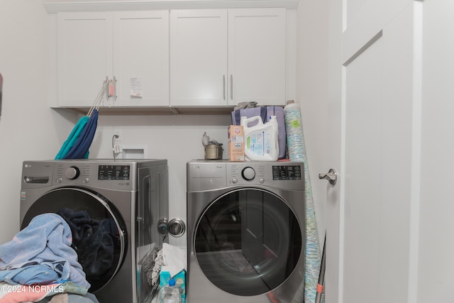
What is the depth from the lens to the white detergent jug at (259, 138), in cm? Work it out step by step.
Edges: (259, 115), (259, 161)
Physical span across the view: about 29.3 cm
Apparent span = 161 - 115 = 46 px
Focal length: about 200 px
Depth = focal length * physical span / apparent span = 200 * 29.3 / 46 = 127.4 cm
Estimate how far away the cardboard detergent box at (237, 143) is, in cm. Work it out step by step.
Edges: (235, 125), (236, 161)
Physical span across the view: about 22.8 cm
Apparent span = sqrt((236 - 235)^2 + (161 - 125)^2) = 36 px
Depth = focal length * physical span / apparent span = 200 * 22.8 / 36 = 126.7 cm
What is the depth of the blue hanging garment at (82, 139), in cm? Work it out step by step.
Edges: (97, 109), (66, 159)
Physical span across the view: about 43.0 cm
Apparent span = sqrt((97 - 66)^2 + (159 - 109)^2) = 59 px
Depth = focal length * physical span / apparent span = 200 * 43.0 / 59 = 145.8 cm
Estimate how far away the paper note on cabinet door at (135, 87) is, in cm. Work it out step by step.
Edges: (136, 77), (135, 97)
Physical span across the view: about 15.4 cm
Apparent span = sqrt((136 - 135)^2 + (97 - 77)^2) = 20 px
Depth = focal length * physical span / apparent span = 200 * 15.4 / 20 = 154.0 cm
